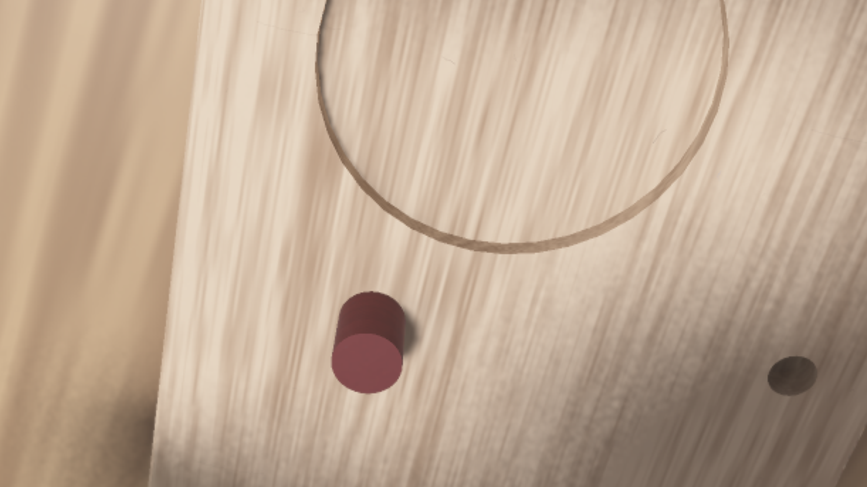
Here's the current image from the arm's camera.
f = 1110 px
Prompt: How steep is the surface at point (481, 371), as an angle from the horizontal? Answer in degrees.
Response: 0

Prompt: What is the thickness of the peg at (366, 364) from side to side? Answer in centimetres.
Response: 0.9

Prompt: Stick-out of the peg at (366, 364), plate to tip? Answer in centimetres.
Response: 1.1

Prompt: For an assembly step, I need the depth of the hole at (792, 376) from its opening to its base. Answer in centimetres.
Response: 0.6

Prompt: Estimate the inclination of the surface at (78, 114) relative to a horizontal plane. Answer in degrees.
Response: 0

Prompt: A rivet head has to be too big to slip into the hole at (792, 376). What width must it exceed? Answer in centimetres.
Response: 0.6

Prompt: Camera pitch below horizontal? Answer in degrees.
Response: 63

